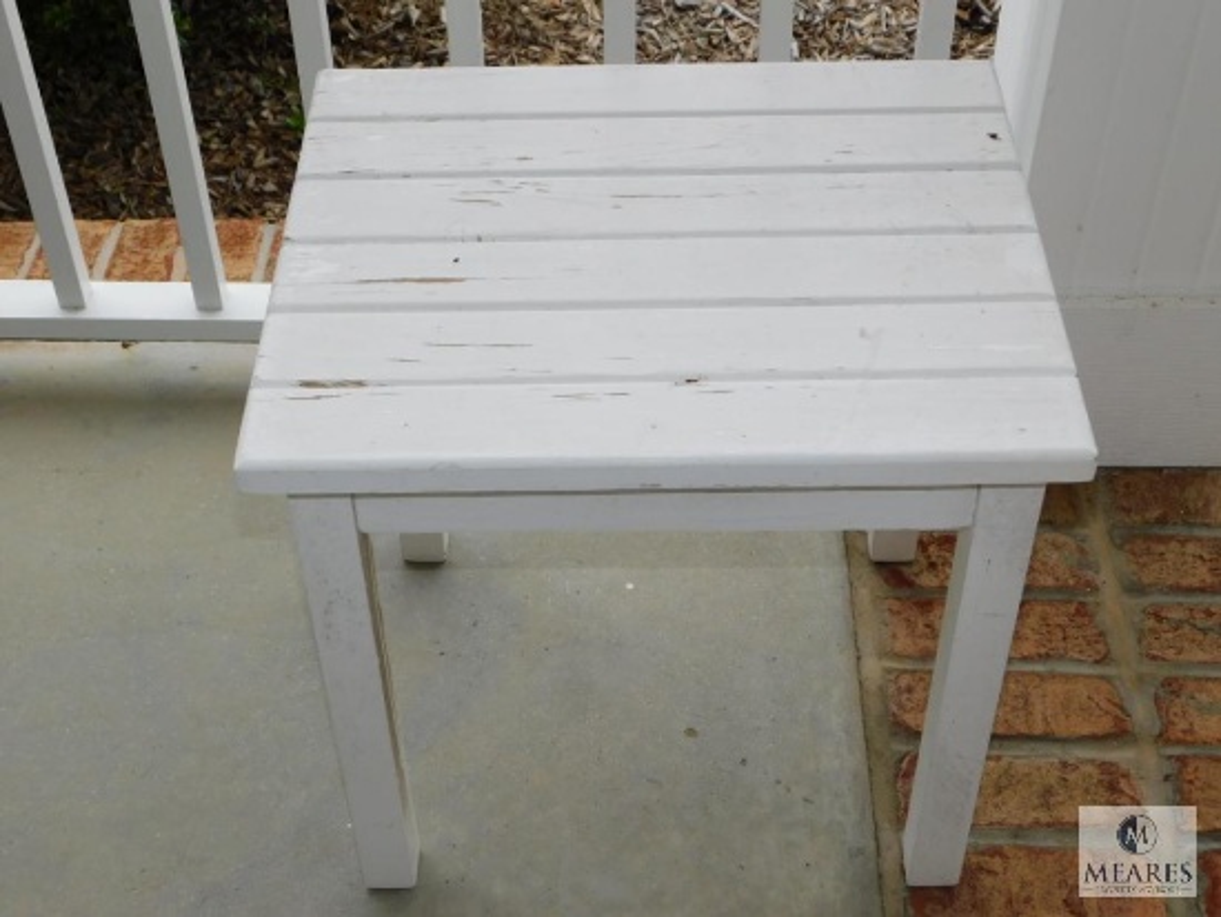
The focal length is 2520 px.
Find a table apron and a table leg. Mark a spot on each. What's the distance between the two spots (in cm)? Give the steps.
Table apron: at (678, 514), depth ≈ 148.8 cm
Table leg: at (966, 678), depth ≈ 158.1 cm
Offset across the image ≈ 21.2 cm
Depth offset = 158.1 - 148.8 = 9.3 cm
Total distance = √(offset across the image² + depth offset²) = √(21.2² + 9.3²) = 23.2 cm
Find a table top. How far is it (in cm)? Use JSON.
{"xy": [664, 289], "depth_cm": 156.1}
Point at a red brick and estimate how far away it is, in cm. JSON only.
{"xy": [1024, 889], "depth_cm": 176.6}
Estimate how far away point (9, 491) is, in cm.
209.6
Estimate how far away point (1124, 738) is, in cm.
186.3
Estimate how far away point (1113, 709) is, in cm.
188.2
